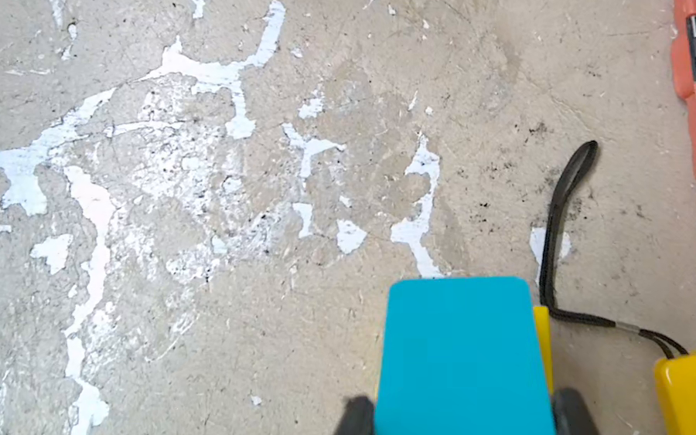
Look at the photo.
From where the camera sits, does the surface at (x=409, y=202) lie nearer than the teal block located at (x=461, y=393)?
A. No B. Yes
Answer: A.
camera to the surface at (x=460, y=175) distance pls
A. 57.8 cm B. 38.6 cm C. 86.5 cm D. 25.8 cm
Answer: D.
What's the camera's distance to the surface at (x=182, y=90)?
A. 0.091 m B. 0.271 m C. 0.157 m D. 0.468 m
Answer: B.
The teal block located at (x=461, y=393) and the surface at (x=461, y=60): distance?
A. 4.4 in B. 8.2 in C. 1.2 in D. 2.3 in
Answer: B.
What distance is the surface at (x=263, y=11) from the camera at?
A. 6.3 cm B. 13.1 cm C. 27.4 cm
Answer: C.
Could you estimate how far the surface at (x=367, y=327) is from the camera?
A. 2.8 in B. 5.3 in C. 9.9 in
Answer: C.
